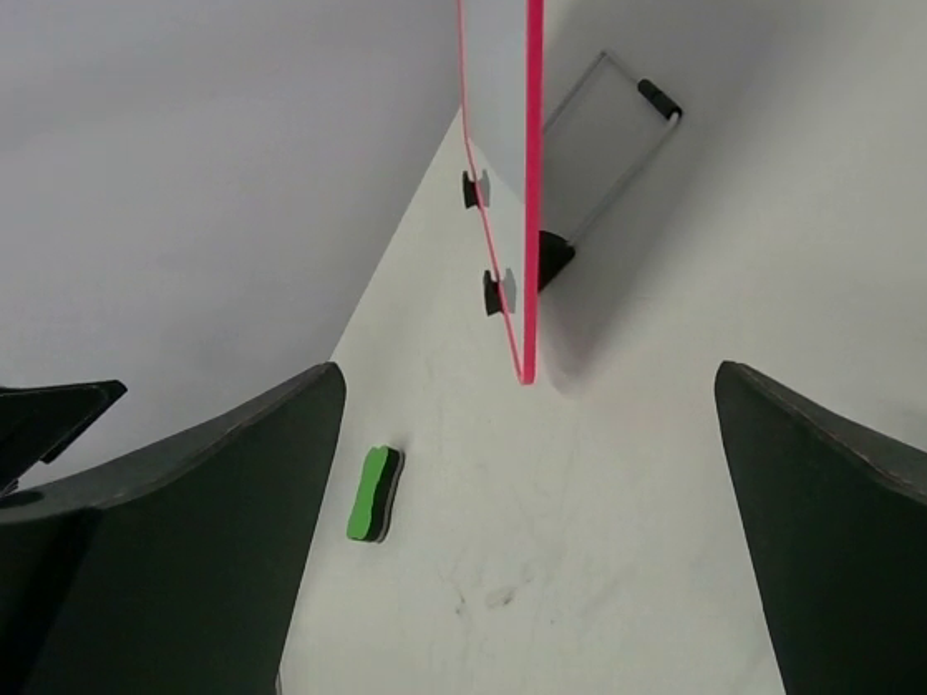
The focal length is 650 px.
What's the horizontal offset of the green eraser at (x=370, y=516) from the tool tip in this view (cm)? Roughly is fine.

left: 12

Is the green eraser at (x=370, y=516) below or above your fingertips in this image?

below

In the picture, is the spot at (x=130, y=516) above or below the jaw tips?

below

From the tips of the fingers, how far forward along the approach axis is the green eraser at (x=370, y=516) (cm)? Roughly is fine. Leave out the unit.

10

